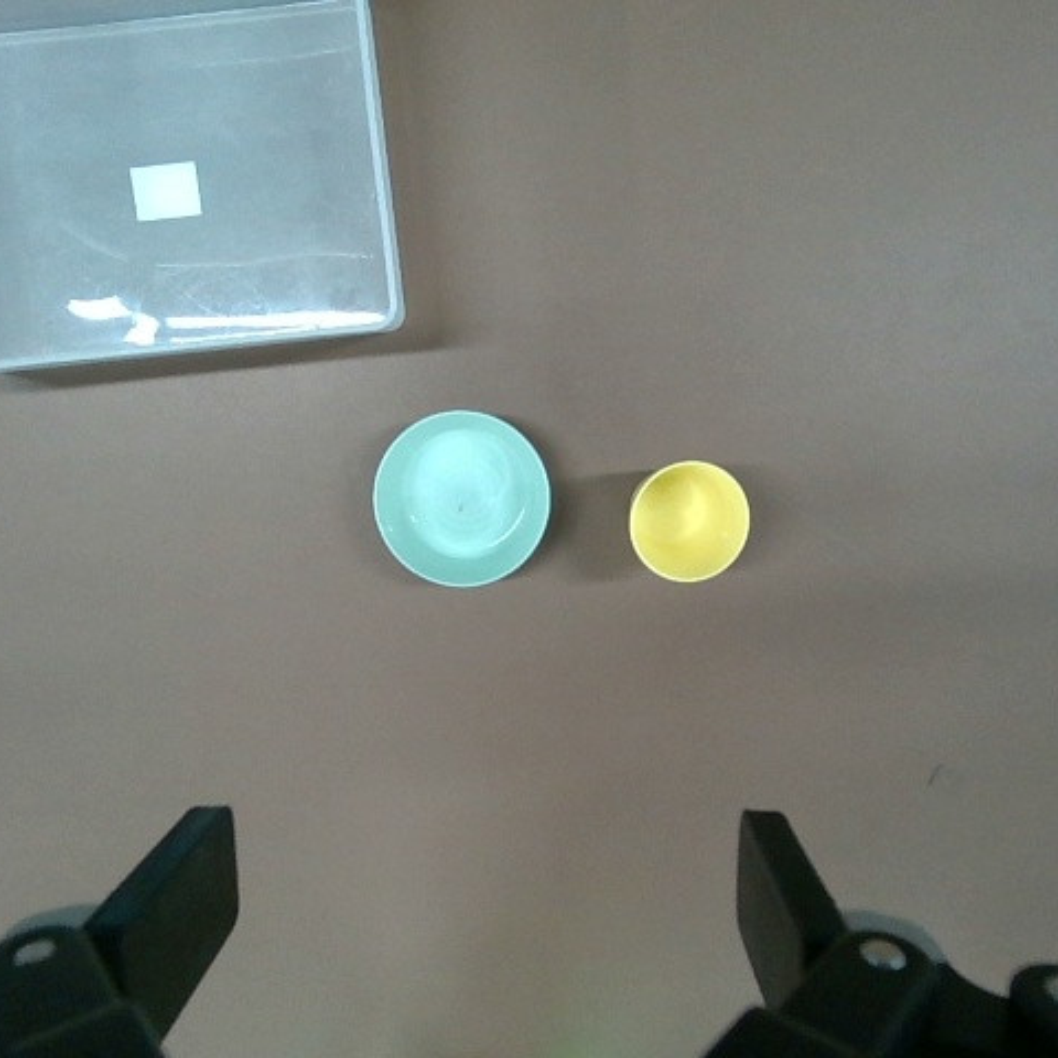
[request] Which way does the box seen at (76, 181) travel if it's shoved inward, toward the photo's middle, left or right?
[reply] right
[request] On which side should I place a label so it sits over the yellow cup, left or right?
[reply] right
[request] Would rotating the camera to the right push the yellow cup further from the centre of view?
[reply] no
